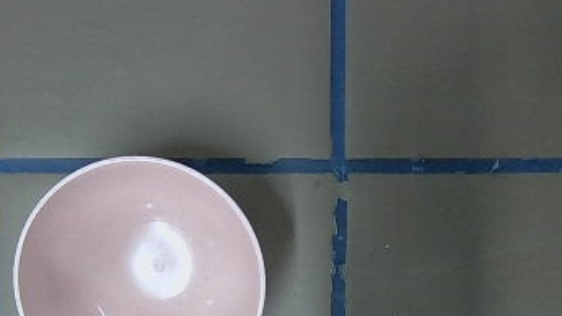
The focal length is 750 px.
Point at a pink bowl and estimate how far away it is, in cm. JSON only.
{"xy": [139, 264], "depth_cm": 51.0}
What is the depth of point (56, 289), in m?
0.489
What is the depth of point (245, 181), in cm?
50.9
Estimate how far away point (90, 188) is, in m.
0.467
